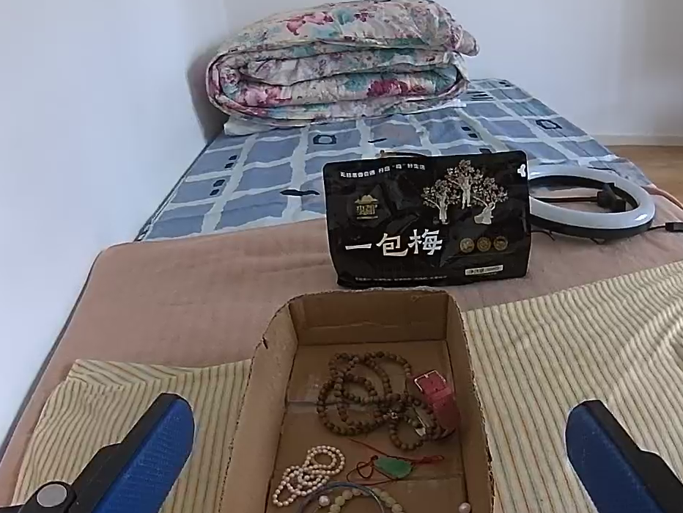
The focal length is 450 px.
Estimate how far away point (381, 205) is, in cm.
51.5
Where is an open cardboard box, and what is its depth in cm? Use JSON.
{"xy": [246, 456], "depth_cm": 31.0}
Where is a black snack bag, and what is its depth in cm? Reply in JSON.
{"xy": [426, 221], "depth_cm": 52.0}
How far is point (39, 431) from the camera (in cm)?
36.8
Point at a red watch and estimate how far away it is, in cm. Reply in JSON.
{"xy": [440, 397], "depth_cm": 32.9}
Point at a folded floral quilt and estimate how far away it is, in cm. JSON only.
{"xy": [338, 63], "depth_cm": 113.4}
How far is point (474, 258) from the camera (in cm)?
52.2
